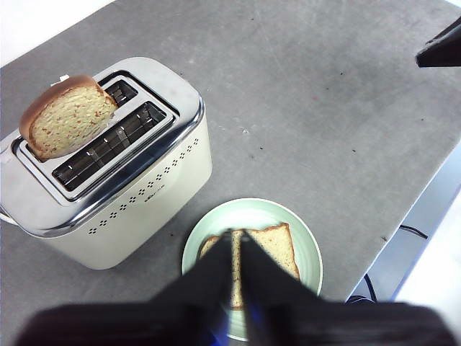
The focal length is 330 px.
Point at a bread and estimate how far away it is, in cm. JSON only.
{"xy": [74, 109], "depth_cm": 36.9}
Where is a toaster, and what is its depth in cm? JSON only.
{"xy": [94, 202], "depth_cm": 34.0}
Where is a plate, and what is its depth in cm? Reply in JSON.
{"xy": [243, 213], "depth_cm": 51.5}
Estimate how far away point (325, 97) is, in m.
0.639
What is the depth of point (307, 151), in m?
0.579
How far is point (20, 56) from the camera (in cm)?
69.6
